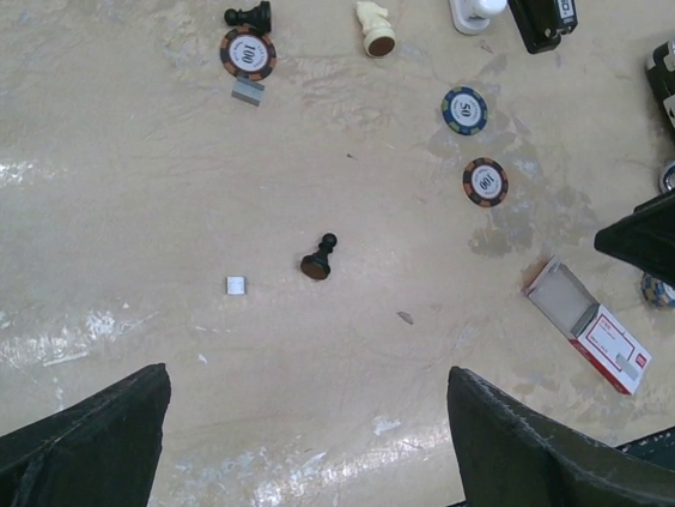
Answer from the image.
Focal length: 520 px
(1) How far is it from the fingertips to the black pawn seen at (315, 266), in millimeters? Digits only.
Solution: 204
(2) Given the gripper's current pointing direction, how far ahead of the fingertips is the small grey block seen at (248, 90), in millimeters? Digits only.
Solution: 265
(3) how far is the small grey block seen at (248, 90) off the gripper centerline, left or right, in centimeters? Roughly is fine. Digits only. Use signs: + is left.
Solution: 5
